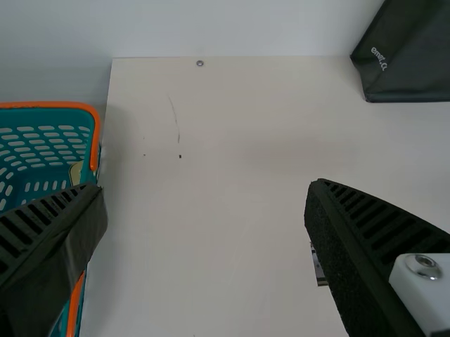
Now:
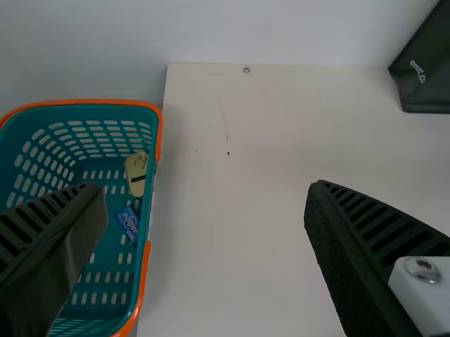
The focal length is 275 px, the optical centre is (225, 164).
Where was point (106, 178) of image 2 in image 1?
[52, 189]
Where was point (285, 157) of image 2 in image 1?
[243, 157]
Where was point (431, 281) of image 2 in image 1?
on the gripper
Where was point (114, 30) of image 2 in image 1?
[43, 22]
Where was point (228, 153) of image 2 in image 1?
[180, 156]
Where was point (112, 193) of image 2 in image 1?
hidden
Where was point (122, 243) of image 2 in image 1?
hidden
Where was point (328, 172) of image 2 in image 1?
[289, 171]
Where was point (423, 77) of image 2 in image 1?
[385, 64]
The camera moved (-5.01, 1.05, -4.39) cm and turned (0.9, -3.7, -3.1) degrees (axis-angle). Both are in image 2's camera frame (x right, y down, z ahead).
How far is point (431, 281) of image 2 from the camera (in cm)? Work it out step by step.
Same point in image 1: it moves with the camera, so can't triangulate
Depth ≈ 5.9 cm
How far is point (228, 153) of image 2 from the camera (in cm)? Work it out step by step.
Same point in image 1: (180, 156)
Lens distortion: small
Without the rotation = (180, 156) rotated by (-0.9, 3.7, 3.1) degrees = (198, 158)
Disparity in x = 198 - 228 = -30 px
Pixels from centre = 198 - 225 = -27 px
Depth = (focal length × move right - pixels from centre × move ahead) / disparity = (275 × (-5.01) - (-27) × (-4.39)) / (-30) = (-1377.75 - 118.53) / (-30) = -1496.28 / (-30) = 49.9 cm
